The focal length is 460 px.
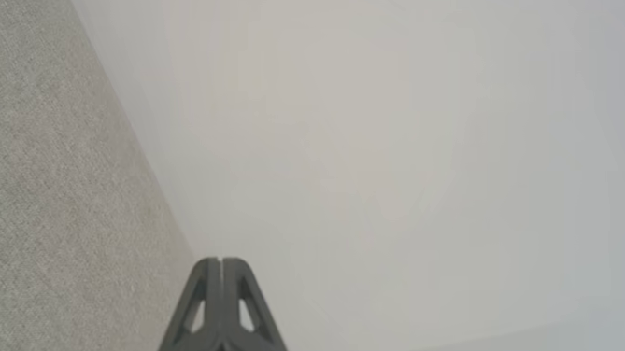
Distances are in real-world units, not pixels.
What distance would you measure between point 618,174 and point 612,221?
7.3 cm

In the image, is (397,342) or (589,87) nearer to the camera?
(589,87)

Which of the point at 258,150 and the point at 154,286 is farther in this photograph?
the point at 258,150

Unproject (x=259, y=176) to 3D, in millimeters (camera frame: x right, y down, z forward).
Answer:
(-74, 1, 632)

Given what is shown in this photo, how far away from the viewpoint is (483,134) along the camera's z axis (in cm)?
59.3

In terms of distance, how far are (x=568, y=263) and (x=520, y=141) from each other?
21.8 cm

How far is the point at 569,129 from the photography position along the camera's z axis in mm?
586

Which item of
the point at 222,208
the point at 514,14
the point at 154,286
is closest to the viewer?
the point at 154,286

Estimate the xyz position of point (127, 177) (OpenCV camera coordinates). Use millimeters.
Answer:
(-142, 1, 335)

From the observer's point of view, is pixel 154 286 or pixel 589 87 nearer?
pixel 154 286

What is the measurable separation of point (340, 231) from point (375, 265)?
0.266ft

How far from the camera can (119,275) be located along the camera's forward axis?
27.5 cm

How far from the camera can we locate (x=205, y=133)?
0.596 m

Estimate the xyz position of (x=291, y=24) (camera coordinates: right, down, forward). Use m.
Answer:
(-0.024, -0.172, 0.527)

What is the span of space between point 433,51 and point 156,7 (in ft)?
1.043

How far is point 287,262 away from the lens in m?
0.713

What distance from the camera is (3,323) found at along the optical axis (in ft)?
0.559

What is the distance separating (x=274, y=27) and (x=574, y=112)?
35.5 centimetres

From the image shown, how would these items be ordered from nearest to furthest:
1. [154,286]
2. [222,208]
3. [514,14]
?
1. [154,286]
2. [514,14]
3. [222,208]

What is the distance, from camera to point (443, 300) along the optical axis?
74.1cm

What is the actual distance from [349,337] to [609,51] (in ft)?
1.784

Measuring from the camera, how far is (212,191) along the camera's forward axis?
2.113 ft

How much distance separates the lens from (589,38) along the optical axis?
0.527m
